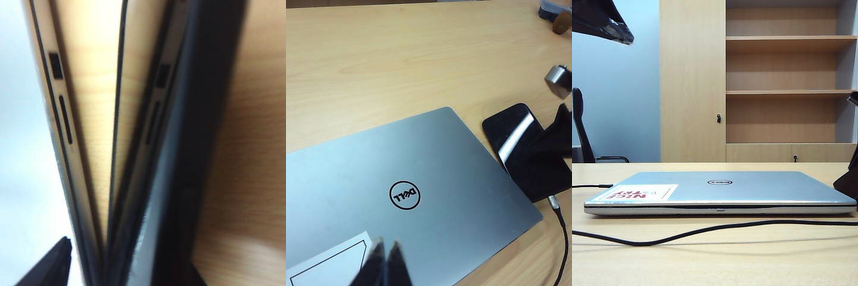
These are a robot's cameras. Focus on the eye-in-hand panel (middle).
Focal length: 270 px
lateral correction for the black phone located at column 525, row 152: 19 cm to the right.
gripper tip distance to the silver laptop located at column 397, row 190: 25 cm.
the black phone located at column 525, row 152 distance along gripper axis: 31 cm.
